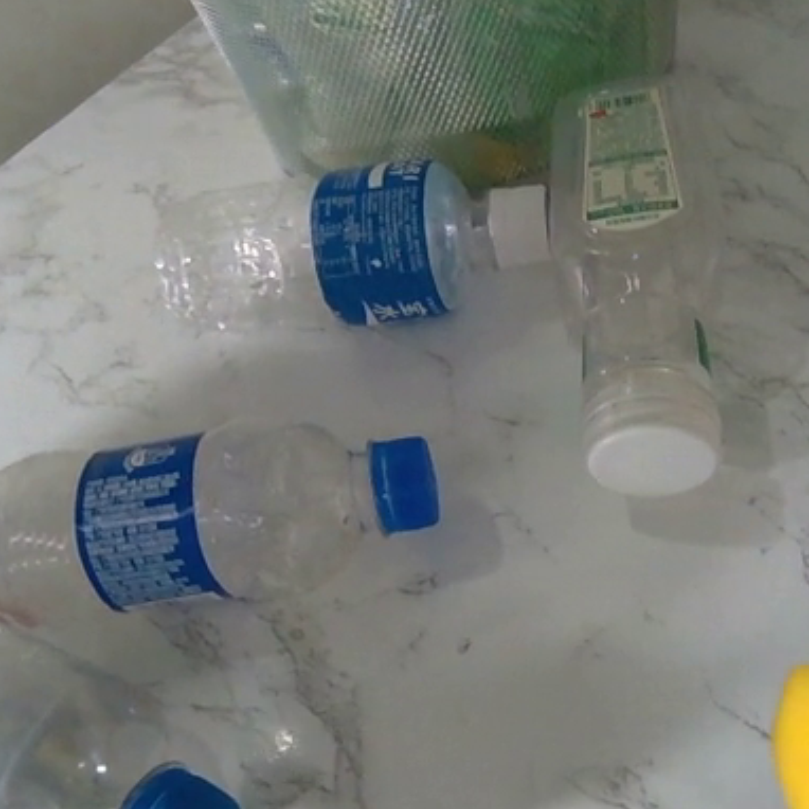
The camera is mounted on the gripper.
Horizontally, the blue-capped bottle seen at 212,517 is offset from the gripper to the left.
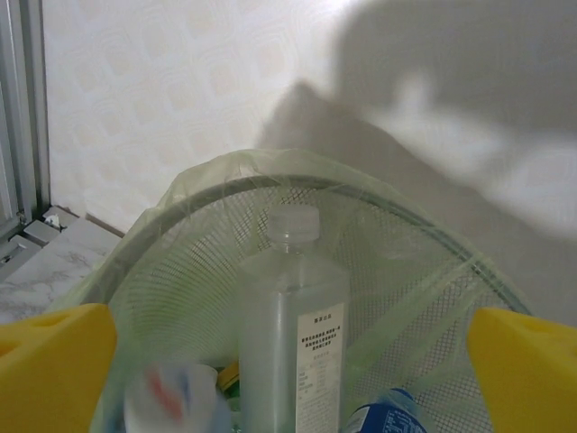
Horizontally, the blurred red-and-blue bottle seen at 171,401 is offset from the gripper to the left.
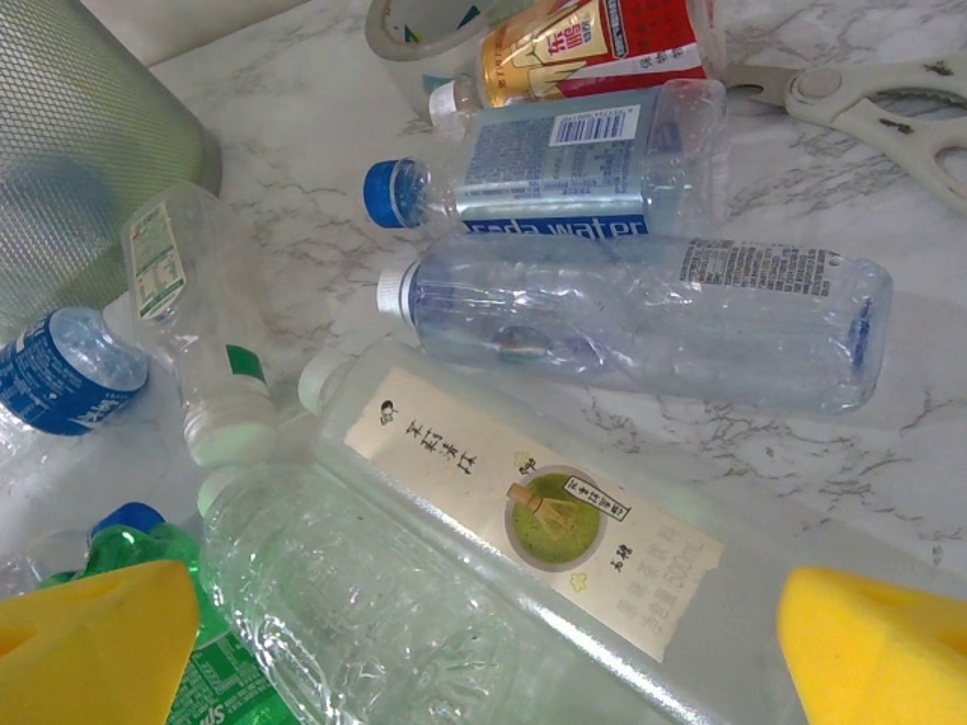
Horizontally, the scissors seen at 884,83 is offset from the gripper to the right.
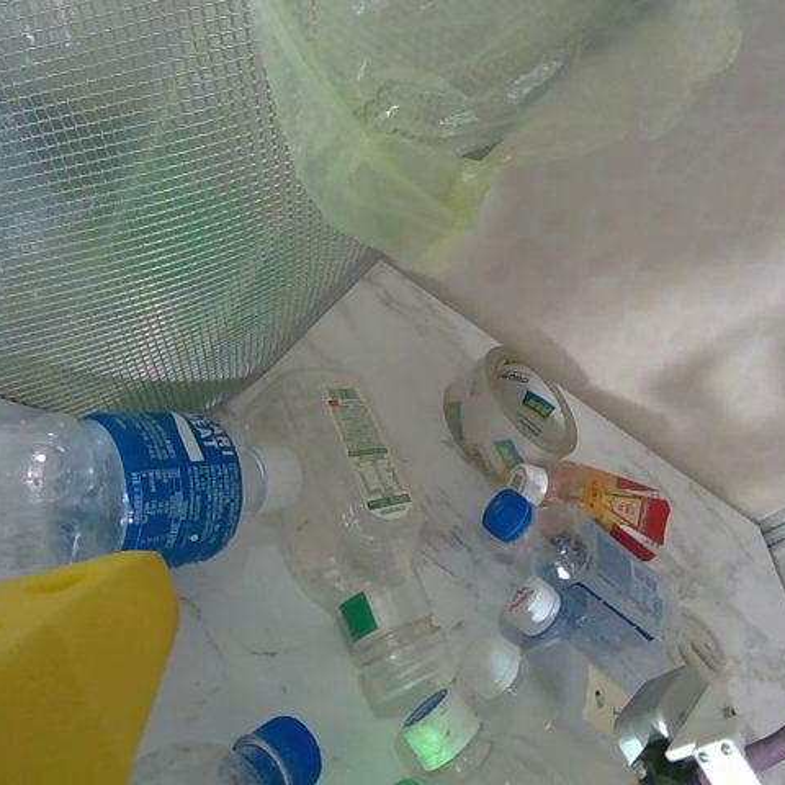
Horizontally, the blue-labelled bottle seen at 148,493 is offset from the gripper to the left.
